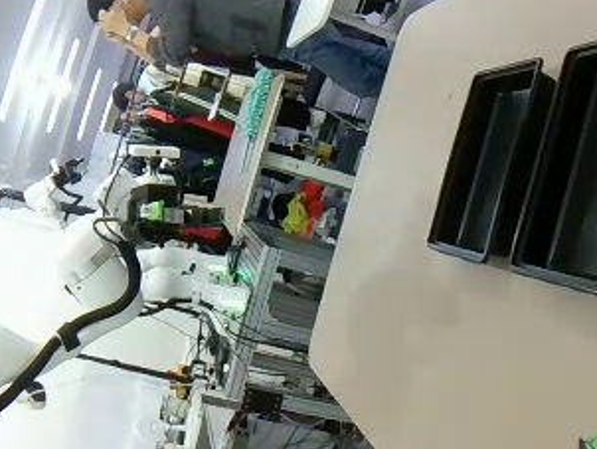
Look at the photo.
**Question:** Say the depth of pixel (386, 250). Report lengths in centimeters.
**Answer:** about 92.5 centimeters

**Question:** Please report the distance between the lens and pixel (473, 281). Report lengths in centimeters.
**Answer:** about 66.3 centimeters

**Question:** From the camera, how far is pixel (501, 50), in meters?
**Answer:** about 0.744 meters

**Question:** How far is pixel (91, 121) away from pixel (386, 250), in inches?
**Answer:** about 242.8 inches

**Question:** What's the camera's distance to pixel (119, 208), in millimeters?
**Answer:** about 1042 millimeters

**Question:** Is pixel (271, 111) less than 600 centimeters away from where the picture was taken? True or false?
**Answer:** true

